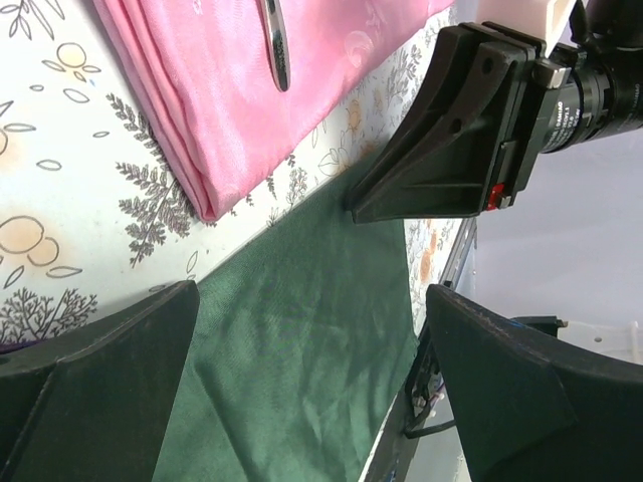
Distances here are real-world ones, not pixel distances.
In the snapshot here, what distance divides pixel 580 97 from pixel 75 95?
0.825ft

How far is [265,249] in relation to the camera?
0.193 meters

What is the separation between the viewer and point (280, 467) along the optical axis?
219mm

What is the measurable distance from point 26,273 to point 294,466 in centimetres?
19.0

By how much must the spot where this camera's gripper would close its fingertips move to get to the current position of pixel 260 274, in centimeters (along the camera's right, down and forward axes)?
(-2.4, -0.3, 4.2)

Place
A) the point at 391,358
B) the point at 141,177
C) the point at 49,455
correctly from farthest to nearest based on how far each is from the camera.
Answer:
the point at 391,358 > the point at 141,177 > the point at 49,455

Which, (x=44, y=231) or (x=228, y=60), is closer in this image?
(x=44, y=231)

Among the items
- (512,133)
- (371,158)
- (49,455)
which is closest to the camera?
(49,455)

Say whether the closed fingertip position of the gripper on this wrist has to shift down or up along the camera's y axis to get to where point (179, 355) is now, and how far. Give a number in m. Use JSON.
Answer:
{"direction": "down", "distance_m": 0.020}

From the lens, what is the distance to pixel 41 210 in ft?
0.350

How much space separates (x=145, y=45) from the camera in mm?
119

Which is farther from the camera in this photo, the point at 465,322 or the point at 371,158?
the point at 371,158

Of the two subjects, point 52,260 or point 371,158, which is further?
point 371,158

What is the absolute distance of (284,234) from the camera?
206mm

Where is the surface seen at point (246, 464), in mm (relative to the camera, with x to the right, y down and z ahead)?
(-33, 108, 193)

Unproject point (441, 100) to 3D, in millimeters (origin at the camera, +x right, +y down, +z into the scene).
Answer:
(75, -84, 229)

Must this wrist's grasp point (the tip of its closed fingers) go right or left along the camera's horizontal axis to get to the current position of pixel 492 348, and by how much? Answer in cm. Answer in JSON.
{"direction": "right", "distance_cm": 4.5}

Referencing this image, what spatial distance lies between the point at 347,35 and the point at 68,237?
0.190 metres

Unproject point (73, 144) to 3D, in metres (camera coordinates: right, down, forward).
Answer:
(-0.069, -0.029, 0.113)

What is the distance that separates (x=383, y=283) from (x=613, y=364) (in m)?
0.260

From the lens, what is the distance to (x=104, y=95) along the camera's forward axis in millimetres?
119

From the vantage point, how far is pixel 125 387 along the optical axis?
0.096 meters

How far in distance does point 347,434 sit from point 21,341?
0.247 meters

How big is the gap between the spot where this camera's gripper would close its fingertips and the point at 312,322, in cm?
9.5

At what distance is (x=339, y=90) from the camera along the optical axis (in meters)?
0.223

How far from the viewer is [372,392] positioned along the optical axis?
334 mm

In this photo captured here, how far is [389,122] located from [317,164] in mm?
120
